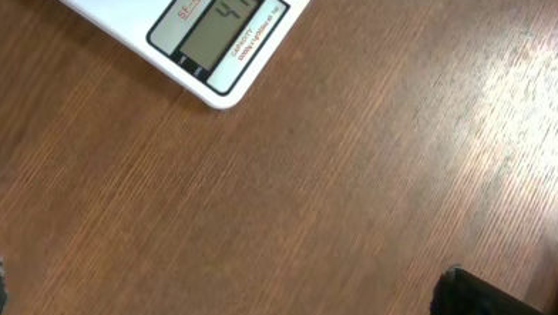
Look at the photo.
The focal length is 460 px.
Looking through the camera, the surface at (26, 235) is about 9.7in away.
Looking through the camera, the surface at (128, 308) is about 9.9in away.
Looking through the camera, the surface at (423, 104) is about 11.6in away.
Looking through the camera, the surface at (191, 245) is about 10.3in away.
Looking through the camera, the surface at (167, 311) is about 10.1in away.
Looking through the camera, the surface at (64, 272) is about 9.7in away.
